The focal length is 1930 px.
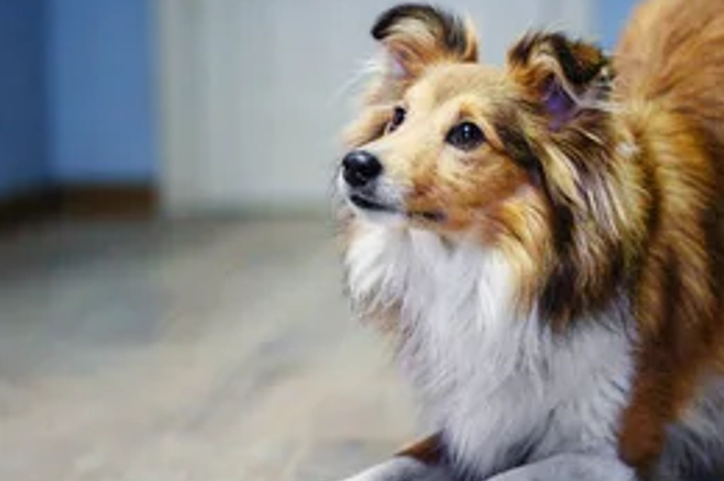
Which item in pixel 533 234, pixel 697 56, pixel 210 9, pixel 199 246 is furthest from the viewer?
pixel 210 9

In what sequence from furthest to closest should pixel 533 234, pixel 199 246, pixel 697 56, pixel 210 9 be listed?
pixel 210 9 → pixel 199 246 → pixel 697 56 → pixel 533 234

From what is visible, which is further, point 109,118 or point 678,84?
point 109,118

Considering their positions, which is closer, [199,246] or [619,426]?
[619,426]

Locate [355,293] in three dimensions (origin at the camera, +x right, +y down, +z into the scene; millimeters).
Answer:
(-7, 53, 1946)

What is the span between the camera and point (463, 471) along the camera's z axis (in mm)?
1994

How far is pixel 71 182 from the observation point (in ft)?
19.4

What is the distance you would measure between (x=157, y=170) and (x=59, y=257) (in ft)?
4.00

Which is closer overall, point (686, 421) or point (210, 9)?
point (686, 421)

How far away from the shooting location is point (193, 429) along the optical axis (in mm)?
2516

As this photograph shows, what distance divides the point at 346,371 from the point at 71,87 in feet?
10.2

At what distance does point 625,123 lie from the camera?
6.26 ft

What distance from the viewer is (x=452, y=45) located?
6.31ft

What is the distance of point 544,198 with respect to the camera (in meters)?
1.83

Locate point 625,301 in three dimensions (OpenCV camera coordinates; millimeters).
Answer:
(259, 60, 1900)

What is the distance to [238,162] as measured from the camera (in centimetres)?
580

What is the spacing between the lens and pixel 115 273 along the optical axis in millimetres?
4300

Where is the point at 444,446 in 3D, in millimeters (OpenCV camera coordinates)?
(85, 213, 2001)

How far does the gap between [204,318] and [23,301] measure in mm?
461

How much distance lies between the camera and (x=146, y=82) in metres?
5.85

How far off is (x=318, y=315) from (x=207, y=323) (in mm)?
223

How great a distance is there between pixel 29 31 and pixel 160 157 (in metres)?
0.54

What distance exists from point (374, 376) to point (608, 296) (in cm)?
106
